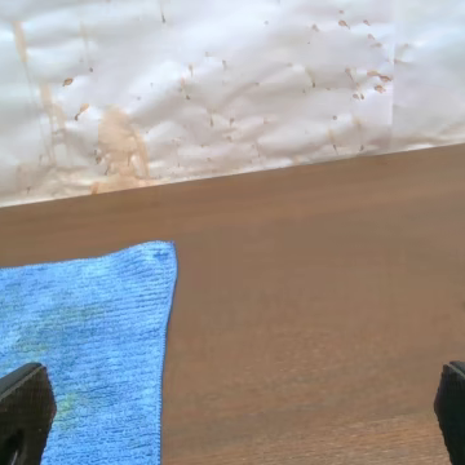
The separation between the fingertips and the blue cloth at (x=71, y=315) measures 12.8 inches.
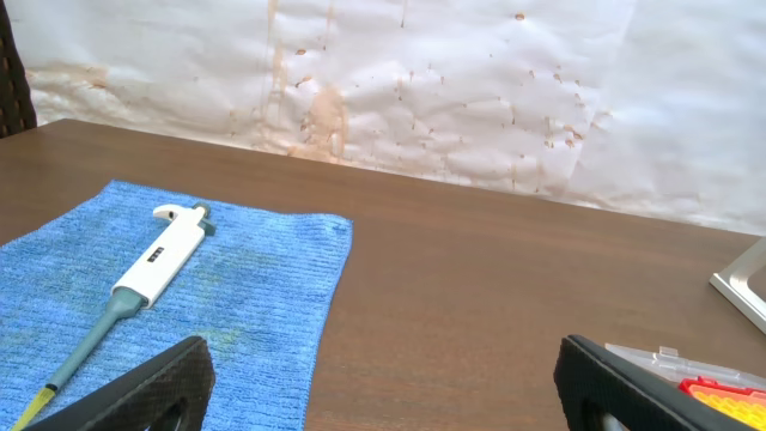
The separation between the fingertips and the pipette measures 11.0 inches.
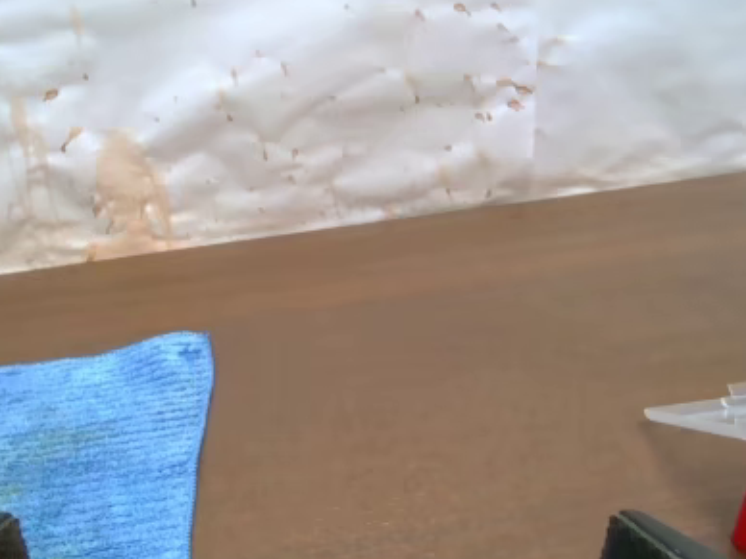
The separation between the fingertips and the blue cloth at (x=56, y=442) measures 12.9 inches.
